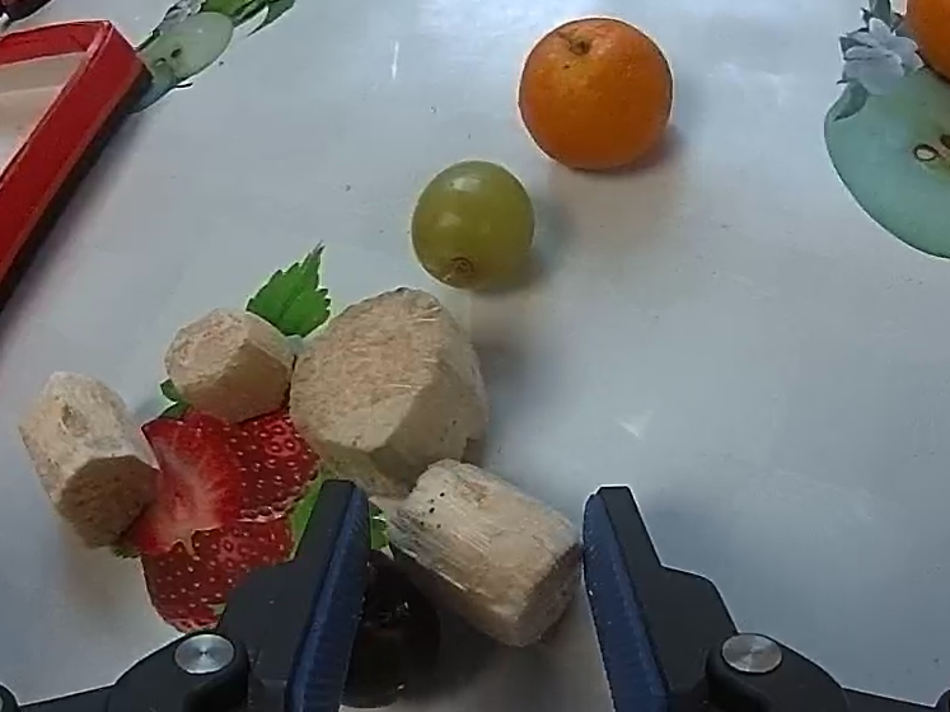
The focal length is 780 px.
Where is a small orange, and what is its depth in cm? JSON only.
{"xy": [594, 82], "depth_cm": 16.1}
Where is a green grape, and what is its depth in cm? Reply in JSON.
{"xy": [475, 219], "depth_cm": 15.9}
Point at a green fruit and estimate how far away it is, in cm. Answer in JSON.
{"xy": [948, 168], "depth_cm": 15.3}
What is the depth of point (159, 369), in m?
0.192
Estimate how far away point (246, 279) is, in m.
0.200
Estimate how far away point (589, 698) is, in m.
0.121
